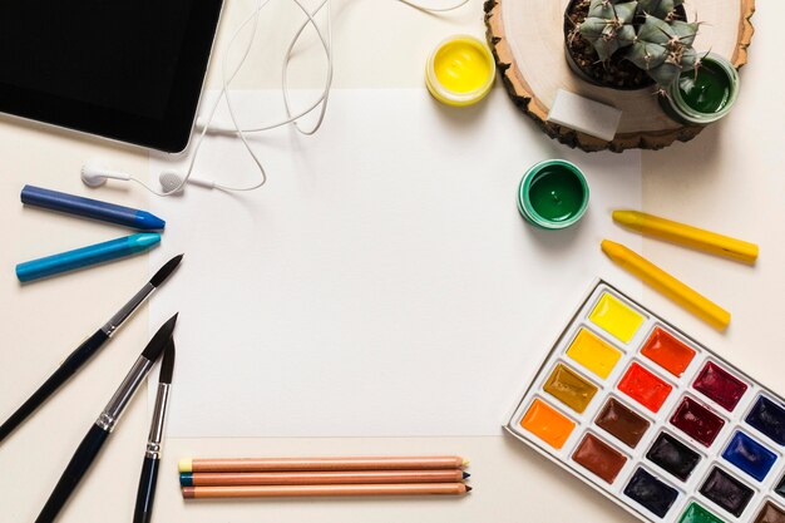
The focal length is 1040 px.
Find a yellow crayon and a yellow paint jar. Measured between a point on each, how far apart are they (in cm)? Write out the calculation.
Yellow crayon: at (687, 236), depth: about 62.3 cm
Yellow paint jar: at (460, 70), depth: about 62.7 cm
Difference in the image plane: about 16.8 cm
Depth difference = 62.7 - 62.3 = 0.4 cm
Distance = sqrt(difference in the image plane^2 + depth difference^2) = sqrt(16.8^2 + 0.4^2) = 16.8 cm
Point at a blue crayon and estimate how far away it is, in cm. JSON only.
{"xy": [87, 256], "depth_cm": 61.9}
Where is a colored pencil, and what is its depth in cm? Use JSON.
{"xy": [327, 491], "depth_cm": 61.7}
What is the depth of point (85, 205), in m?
0.620
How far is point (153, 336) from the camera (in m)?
0.621
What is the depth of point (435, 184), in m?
0.629
